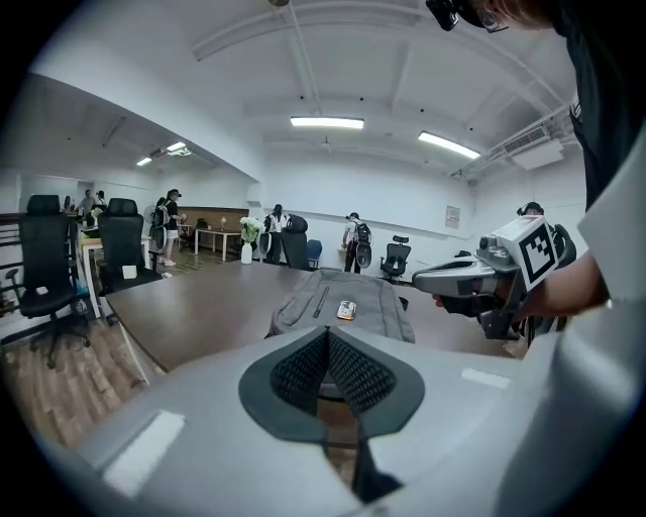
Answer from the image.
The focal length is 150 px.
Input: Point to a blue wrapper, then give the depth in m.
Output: No blue wrapper visible
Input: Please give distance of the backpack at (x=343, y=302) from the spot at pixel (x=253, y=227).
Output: 0.68 m
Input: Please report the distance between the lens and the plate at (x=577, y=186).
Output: Not found
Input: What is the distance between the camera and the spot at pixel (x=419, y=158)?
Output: 2.94 m
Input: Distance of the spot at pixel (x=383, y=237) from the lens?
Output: 3.61 m
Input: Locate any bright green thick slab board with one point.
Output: Not in frame
